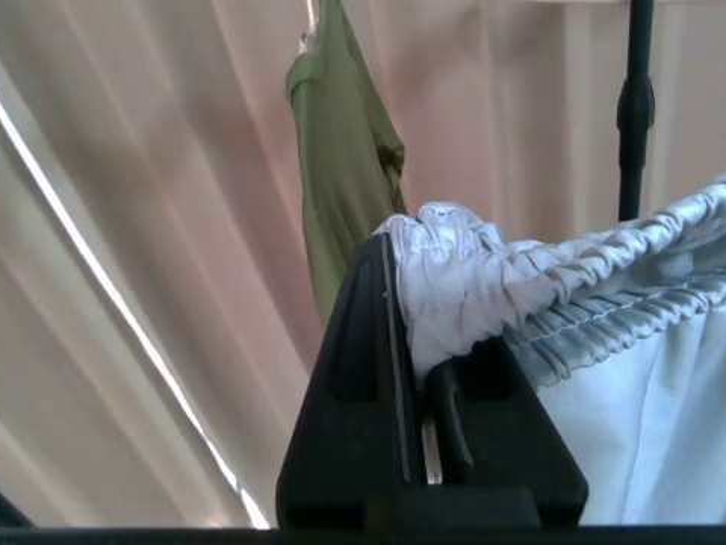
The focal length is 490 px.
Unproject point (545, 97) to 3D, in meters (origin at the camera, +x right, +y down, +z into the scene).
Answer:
(0.258, -0.249, 0.697)

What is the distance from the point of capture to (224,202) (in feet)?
2.027

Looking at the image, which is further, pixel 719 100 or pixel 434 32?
pixel 719 100

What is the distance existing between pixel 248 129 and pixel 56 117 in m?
0.201

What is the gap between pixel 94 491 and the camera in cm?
76.0

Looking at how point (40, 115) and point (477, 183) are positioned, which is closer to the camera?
point (40, 115)

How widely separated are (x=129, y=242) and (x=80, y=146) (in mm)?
125

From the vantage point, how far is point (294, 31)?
21.92 inches

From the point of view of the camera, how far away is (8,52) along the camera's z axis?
474 millimetres

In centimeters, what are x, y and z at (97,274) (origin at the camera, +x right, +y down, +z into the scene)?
(-33.1, 0.2, 60.9)

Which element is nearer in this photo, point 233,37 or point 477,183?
point 233,37

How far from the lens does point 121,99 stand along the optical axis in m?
0.535

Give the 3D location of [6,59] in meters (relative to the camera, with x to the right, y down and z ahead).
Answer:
(-0.350, -0.209, 0.477)

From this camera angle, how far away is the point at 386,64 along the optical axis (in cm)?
61.4

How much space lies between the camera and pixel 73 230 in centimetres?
57.5

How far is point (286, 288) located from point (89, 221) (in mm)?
260

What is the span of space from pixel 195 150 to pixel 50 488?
21.96 inches

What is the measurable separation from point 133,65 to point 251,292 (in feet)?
1.027

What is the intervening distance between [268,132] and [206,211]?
0.415ft

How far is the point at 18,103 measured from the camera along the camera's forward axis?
49.7 centimetres

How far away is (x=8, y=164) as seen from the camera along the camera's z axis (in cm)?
52.1
